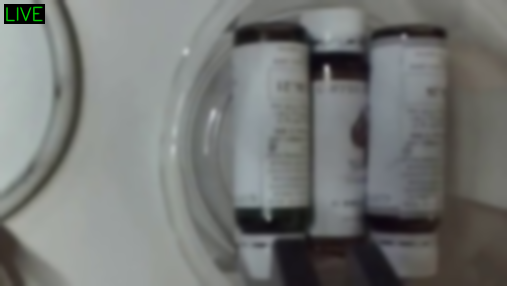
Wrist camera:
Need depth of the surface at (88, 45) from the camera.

Around 258 millimeters.

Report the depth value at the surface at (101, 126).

Around 260 millimeters.

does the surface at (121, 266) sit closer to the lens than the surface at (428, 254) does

No.

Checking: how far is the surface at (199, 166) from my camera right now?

Around 261 millimeters.

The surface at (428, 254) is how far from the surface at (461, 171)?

Around 72 millimeters.

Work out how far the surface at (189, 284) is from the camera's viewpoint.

Around 267 millimeters.

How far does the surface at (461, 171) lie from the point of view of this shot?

Around 284 millimeters.

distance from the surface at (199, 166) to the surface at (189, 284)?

Around 45 millimeters.

